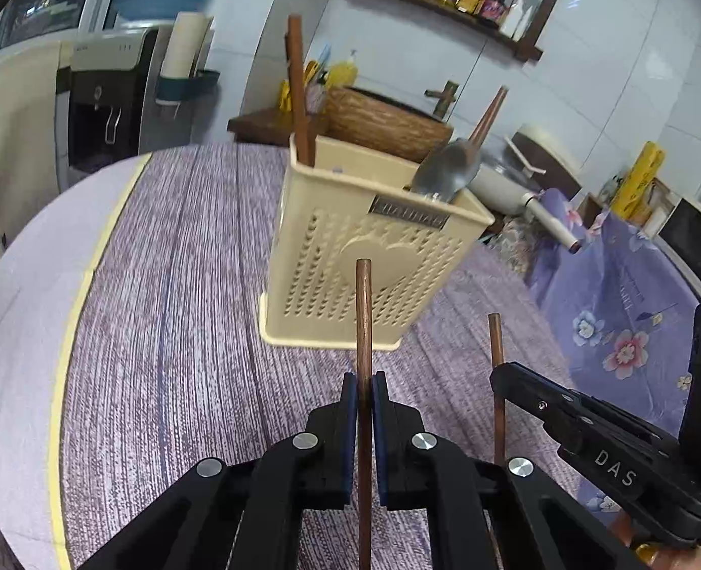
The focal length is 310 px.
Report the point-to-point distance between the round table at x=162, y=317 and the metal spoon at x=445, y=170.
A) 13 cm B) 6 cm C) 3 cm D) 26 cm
D

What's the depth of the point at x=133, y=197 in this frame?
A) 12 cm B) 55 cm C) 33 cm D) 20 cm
C

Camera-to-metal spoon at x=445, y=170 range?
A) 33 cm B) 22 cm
B

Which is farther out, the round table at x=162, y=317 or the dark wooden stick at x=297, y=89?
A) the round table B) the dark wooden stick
A

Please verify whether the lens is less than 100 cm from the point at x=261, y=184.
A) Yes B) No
A

